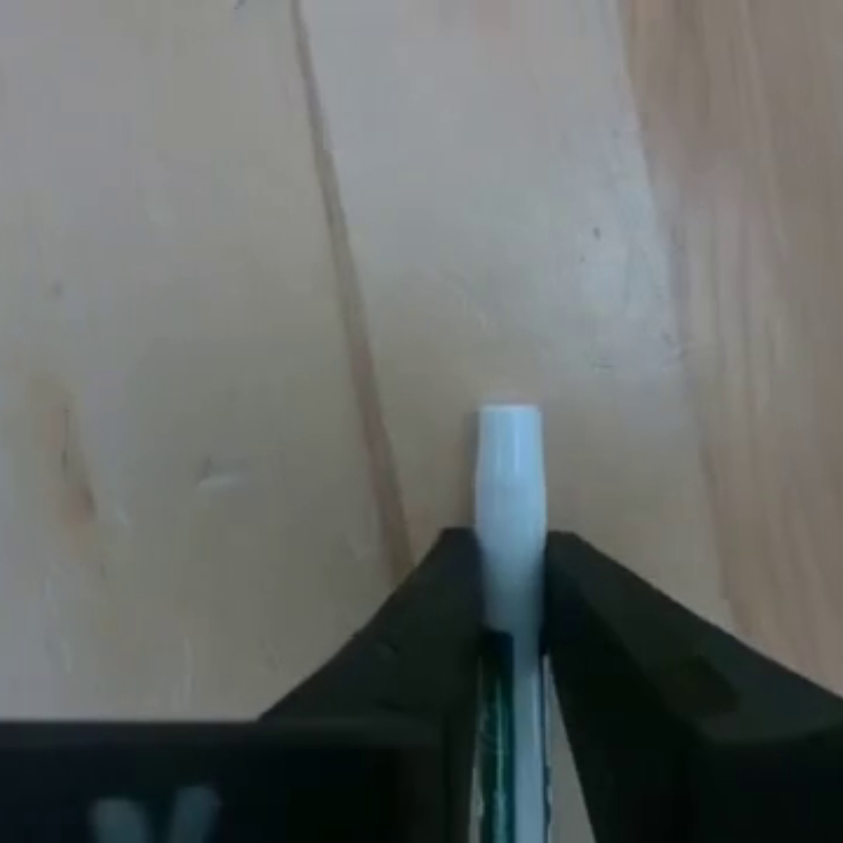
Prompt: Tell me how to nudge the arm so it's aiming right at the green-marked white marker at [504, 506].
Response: Left 1mm, up 9mm

